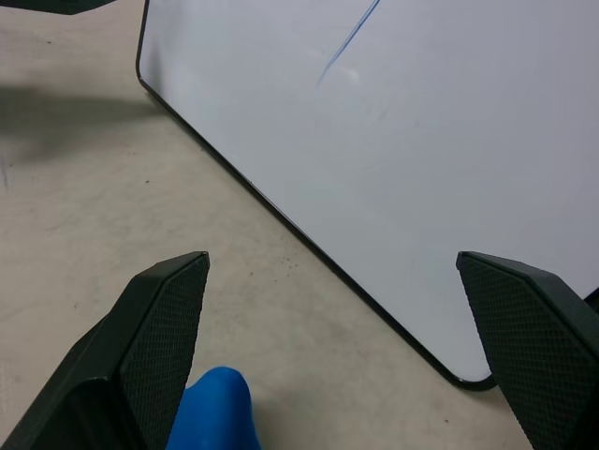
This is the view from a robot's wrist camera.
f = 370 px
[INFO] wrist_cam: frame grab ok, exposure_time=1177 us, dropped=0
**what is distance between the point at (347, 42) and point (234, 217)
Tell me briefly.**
Roughly 106 mm.

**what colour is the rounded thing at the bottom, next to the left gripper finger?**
It's blue.

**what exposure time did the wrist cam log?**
The log shows an exposure time of 1177 us.

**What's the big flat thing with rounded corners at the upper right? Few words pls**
a whiteboard-like panel

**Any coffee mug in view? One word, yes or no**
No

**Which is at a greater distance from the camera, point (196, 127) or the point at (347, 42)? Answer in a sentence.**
That's point (196, 127).

